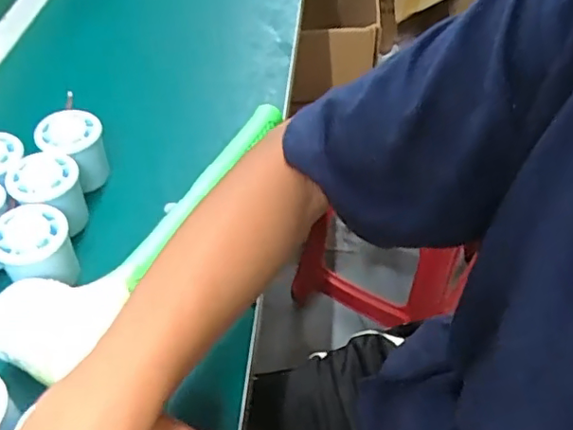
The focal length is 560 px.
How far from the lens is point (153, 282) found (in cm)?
30.7

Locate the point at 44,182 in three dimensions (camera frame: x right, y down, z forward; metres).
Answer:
(-0.195, -0.026, 0.439)

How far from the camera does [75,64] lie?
68.7 cm

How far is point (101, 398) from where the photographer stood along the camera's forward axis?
25.3 centimetres

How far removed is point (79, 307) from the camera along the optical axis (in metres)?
0.378

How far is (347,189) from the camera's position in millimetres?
334

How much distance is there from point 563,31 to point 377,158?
0.106 metres

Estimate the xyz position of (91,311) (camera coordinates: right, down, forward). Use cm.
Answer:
(-13.7, 6.8, 37.8)

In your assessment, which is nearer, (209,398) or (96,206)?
(209,398)

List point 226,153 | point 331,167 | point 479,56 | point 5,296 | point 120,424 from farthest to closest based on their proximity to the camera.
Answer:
point 226,153 → point 5,296 → point 331,167 → point 479,56 → point 120,424

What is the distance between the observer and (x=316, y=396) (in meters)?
0.588

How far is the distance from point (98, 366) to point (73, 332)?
111 mm

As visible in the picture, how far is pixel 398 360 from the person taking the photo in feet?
1.697

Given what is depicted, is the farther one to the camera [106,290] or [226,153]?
[226,153]

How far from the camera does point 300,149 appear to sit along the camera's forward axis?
1.140 ft

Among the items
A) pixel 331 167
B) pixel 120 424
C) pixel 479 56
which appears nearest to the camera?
pixel 120 424

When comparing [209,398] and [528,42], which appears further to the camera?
[209,398]

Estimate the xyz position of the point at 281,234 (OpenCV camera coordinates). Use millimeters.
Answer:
(-4, 13, 349)

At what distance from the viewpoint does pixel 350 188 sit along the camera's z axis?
0.332 meters

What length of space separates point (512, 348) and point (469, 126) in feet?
0.427

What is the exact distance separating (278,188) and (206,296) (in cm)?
8.8

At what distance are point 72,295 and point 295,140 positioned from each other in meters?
0.190

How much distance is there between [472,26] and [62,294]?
0.306 metres
